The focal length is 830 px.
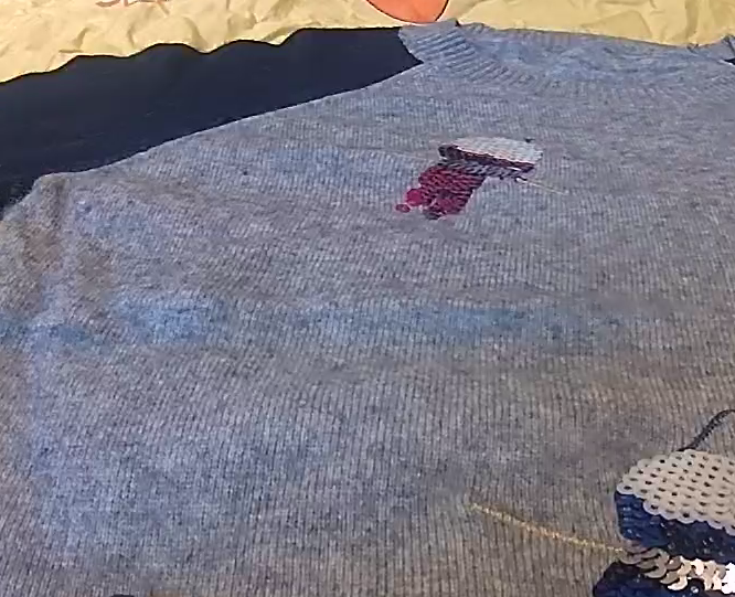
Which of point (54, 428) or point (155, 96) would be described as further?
point (155, 96)

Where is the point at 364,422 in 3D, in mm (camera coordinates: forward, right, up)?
(182, -1, -27)

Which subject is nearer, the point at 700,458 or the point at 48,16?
the point at 700,458

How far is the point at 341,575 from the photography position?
0.485 feet

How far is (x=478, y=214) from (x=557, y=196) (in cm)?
3.0

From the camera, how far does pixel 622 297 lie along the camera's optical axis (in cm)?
22.0

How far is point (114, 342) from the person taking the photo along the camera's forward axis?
20.9cm

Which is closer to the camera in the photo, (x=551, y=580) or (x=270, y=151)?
(x=551, y=580)

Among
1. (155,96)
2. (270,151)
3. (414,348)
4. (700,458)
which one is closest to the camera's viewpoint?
(700,458)

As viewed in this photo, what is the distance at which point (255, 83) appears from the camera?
0.358 meters

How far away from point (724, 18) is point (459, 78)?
8.60 inches

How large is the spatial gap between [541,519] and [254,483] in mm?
59

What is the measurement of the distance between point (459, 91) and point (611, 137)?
0.072m

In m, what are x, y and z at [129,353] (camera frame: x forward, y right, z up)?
(0.205, -0.061, -0.013)

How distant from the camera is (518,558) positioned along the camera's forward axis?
5.89 inches

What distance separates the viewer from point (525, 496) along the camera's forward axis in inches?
6.39

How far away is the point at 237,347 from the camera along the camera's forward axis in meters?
0.206

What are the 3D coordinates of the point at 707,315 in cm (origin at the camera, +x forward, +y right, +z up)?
(21.1, 9.2, -0.3)

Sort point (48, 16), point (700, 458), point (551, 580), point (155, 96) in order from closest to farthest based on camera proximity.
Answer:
1. point (551, 580)
2. point (700, 458)
3. point (155, 96)
4. point (48, 16)

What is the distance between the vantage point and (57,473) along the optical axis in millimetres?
172

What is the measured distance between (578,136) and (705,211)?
0.230 feet

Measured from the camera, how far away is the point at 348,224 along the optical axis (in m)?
0.255

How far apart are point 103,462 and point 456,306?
3.87 inches
